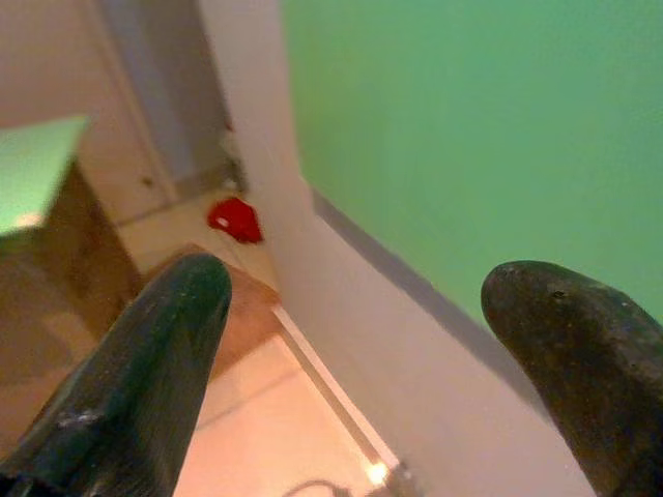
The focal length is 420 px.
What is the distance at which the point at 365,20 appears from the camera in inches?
10.72

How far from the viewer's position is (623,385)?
0.061 metres

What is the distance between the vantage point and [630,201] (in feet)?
0.568

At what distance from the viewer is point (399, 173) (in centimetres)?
30.3

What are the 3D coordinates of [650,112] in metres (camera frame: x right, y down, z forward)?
(0.123, -0.051, 0.156)

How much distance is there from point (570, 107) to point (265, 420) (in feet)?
2.641

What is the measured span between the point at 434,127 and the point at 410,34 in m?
0.056

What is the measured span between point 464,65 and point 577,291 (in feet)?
0.595

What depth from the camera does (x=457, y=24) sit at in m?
0.213

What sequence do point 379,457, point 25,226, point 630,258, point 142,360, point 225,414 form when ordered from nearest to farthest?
1. point 142,360
2. point 630,258
3. point 25,226
4. point 379,457
5. point 225,414

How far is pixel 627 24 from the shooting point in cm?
15.2

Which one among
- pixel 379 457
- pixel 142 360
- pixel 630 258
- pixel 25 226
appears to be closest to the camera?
pixel 142 360

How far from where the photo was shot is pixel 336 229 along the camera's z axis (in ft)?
1.585

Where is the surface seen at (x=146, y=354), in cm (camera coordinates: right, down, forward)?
(-2.8, 1.7, 6.3)

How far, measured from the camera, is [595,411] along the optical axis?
67 millimetres

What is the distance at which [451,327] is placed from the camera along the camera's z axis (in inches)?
13.81

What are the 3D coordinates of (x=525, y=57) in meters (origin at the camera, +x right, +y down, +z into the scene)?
(0.091, -0.087, 0.189)

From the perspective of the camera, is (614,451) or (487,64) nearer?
(614,451)

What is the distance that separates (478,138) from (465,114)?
15 millimetres

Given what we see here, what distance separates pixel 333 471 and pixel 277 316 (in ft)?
1.064

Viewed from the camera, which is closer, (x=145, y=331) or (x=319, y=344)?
(x=145, y=331)

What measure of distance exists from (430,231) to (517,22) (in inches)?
5.70

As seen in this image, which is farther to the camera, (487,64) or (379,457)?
(379,457)
